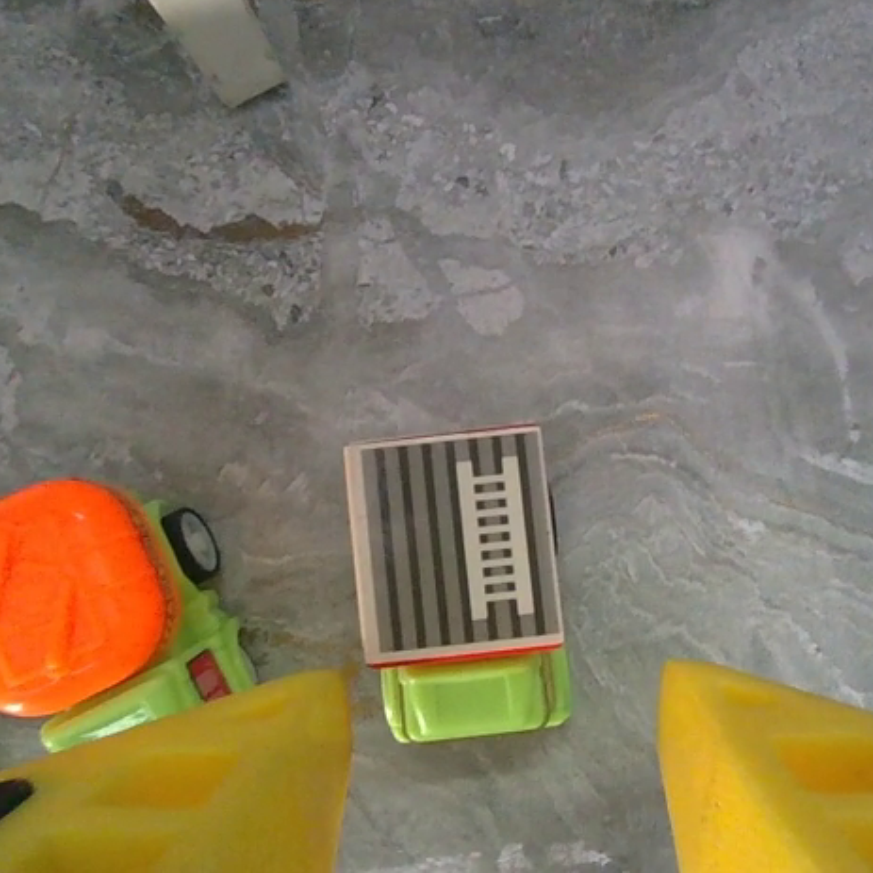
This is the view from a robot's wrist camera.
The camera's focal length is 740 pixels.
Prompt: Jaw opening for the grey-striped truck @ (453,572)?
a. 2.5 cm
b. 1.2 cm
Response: a

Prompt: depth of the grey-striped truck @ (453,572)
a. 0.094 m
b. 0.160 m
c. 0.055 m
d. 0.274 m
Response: a

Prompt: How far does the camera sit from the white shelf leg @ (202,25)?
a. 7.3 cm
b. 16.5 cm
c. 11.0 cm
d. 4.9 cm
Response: c

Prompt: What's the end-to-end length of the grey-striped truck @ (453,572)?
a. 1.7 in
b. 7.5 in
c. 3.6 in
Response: a

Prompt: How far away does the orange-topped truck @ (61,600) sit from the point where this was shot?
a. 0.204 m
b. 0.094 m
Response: b

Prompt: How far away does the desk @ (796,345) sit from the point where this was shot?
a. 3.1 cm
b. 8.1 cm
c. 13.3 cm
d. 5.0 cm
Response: c

